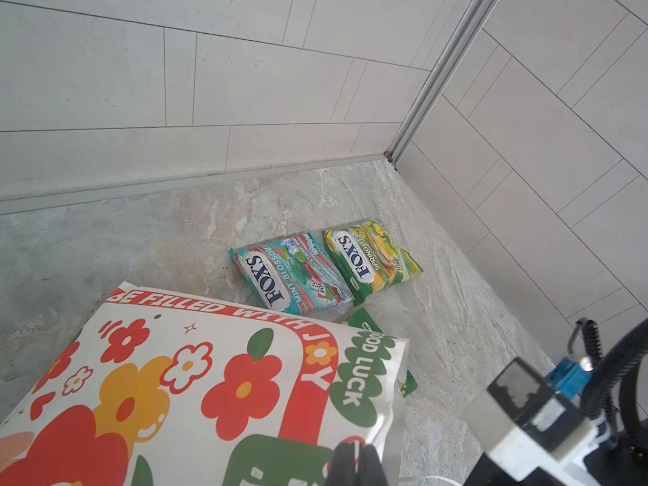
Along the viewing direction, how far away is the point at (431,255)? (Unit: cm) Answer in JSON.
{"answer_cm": 66.2}
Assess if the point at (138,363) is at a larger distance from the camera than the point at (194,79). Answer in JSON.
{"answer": false}
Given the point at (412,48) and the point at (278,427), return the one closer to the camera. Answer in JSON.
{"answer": "point at (278,427)"}
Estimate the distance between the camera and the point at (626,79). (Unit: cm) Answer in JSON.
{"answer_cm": 51.9}
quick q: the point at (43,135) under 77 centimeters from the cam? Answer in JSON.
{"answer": true}
